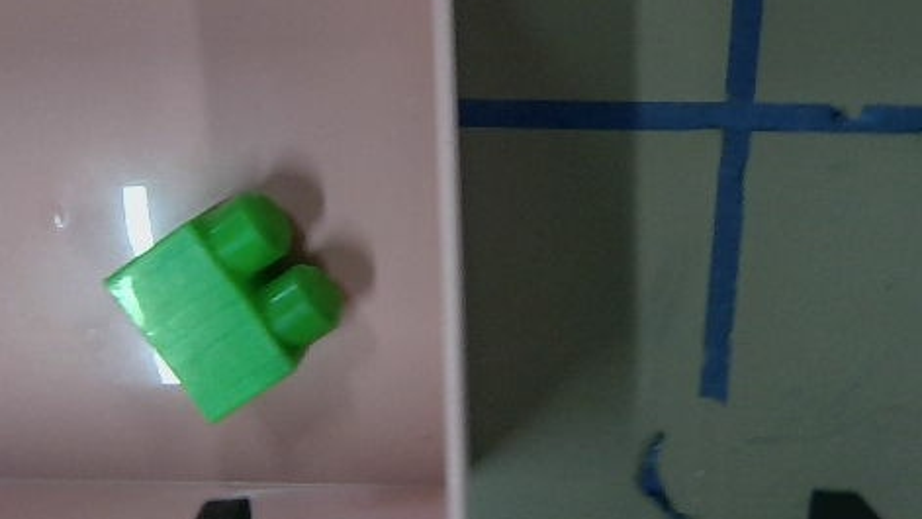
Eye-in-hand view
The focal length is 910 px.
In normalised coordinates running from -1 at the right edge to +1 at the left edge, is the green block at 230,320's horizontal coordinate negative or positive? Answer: Positive
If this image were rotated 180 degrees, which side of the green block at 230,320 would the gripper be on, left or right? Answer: Left
